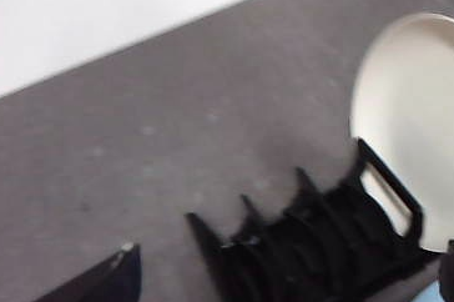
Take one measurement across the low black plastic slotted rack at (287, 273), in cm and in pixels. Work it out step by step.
Real size ≈ 18.8 cm
Opposite edges: (219, 290), (418, 203)
Apparent size = √((418 - 219)² + (290 - 203)²) = 217 px
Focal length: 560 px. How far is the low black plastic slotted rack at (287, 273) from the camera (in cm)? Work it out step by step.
Distance = focal length × real size / apparent size = 560 × 18.8 / 217 = 48.5 cm
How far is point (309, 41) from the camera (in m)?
0.759
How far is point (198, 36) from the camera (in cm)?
81.5
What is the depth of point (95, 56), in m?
0.828
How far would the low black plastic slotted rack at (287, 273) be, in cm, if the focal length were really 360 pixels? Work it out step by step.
Distance = focal length × real size / apparent size = 360 × 18.8 / 217 = 31.2 cm
